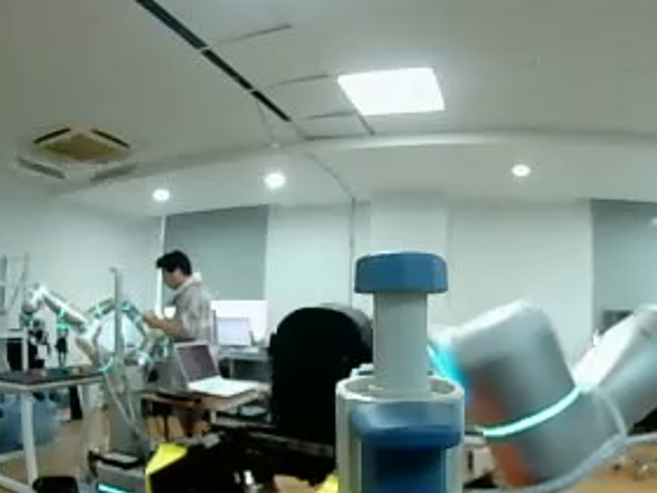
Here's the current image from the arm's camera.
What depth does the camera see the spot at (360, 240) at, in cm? Somewhere near 561.6 cm.
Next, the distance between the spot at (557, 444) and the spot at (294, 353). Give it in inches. approx 9.2 in
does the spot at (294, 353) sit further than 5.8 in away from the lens Yep.
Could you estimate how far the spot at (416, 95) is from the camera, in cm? It's roughly 310.5 cm from the lens.
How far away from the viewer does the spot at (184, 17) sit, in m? Its depth is about 2.327 m.
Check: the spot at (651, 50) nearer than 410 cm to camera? Yep.
